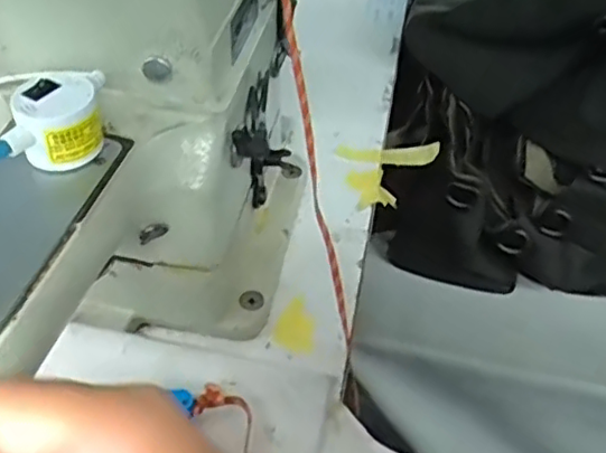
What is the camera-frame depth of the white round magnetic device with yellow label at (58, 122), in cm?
30.9
